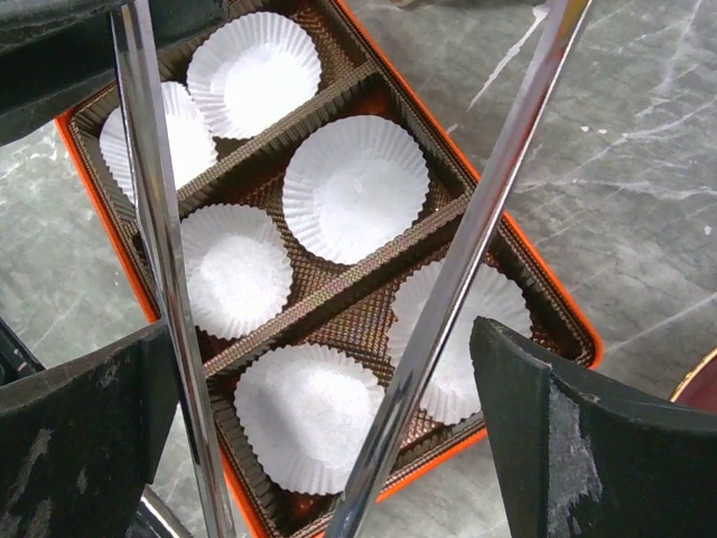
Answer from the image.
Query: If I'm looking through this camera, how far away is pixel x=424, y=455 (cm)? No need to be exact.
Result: About 25 centimetres from the camera.
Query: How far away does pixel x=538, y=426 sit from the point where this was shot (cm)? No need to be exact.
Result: Looks like 10 centimetres.
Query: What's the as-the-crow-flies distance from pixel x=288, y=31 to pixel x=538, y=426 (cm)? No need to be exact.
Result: Best guess: 32 centimetres.
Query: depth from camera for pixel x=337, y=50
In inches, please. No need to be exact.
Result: 14 inches, roughly.
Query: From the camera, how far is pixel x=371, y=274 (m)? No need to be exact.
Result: About 0.27 metres from the camera.
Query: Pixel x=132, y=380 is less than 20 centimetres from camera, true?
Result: Yes.
